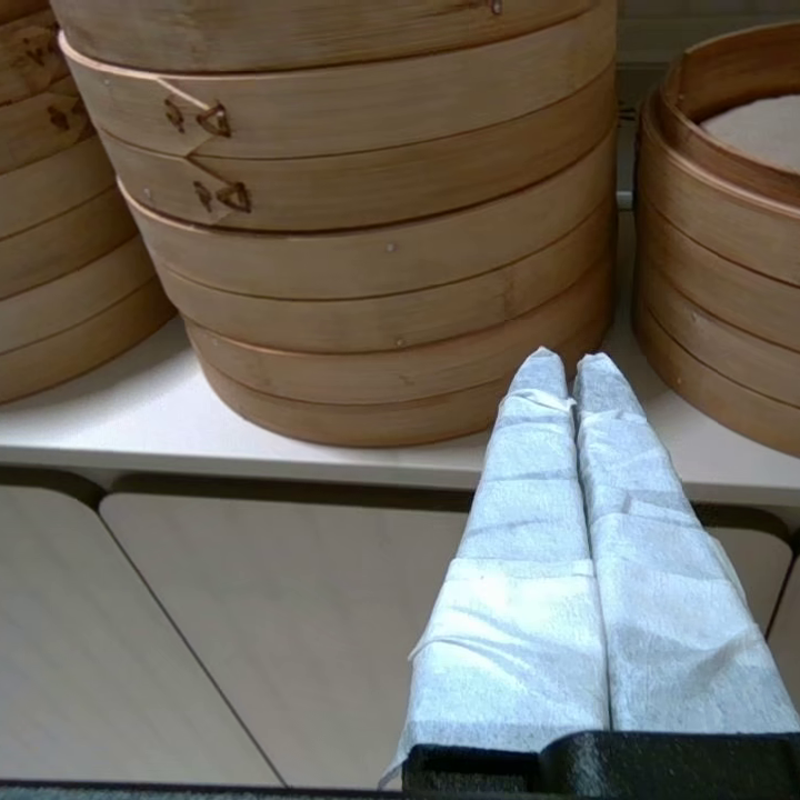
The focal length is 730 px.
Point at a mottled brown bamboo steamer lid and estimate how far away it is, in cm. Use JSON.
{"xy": [156, 35], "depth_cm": 26.7}
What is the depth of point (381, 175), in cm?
29.3
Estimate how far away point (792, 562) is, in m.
0.394
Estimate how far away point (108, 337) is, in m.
0.468
